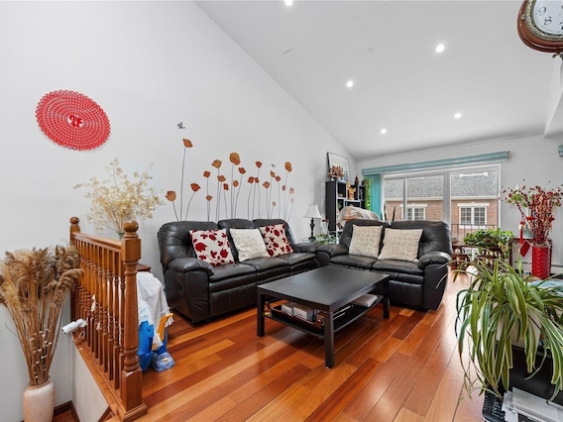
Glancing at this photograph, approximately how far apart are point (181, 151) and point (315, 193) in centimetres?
274

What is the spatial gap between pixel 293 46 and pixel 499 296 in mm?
3788

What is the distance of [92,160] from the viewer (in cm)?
260

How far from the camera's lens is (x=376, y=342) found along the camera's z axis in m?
2.08

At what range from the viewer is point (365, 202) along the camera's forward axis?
608 cm

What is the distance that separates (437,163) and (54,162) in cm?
583

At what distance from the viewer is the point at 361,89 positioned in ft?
13.3

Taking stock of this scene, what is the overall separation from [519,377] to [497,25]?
11.5 ft

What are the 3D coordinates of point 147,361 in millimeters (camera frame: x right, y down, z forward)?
(-894, 1008, 1802)

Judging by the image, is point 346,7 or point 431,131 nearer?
point 346,7

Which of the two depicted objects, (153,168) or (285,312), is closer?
(285,312)

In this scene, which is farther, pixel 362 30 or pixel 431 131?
pixel 431 131

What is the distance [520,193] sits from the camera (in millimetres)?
3991

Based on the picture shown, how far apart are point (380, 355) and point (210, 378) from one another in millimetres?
1202

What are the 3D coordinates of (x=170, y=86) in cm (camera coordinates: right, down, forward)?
(-130, -148, 318)

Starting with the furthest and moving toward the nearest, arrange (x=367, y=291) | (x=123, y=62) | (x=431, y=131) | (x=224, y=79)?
1. (x=431, y=131)
2. (x=224, y=79)
3. (x=123, y=62)
4. (x=367, y=291)

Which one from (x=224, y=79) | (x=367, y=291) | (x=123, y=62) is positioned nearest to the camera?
(x=367, y=291)

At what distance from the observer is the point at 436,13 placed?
2772 mm

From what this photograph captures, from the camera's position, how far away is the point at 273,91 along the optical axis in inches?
171

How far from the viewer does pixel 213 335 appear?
2318mm

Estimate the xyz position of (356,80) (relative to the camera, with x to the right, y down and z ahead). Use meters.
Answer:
(1.15, -1.99, 3.92)

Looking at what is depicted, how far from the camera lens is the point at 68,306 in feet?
7.76

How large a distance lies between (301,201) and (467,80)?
3.07 meters
